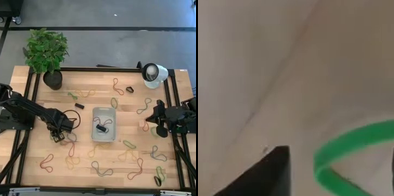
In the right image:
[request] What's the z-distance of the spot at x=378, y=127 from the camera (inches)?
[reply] 4.2
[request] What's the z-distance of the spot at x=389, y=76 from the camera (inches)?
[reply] 3.9
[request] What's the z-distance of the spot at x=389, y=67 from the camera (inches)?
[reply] 3.8
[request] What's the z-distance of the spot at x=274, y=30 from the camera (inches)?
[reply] 3.8
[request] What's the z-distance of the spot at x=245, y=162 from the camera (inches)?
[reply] 4.7
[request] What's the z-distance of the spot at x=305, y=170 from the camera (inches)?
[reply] 4.6
